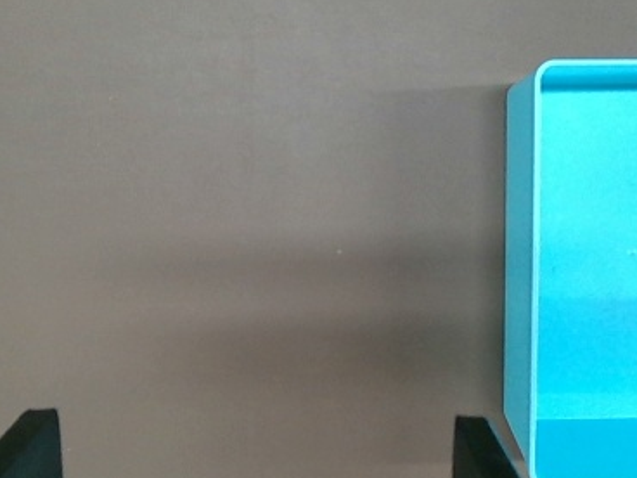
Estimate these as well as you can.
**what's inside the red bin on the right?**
the bin on the right is actually blue, and the part in view looks empty.

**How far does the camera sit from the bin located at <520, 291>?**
~533 mm.

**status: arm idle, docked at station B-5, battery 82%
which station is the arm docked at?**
it's docked at station B-5.

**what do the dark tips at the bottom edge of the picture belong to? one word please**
gripper

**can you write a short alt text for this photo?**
a mostly bare grey-brown surface seen from above, with an open plastic container at one side.

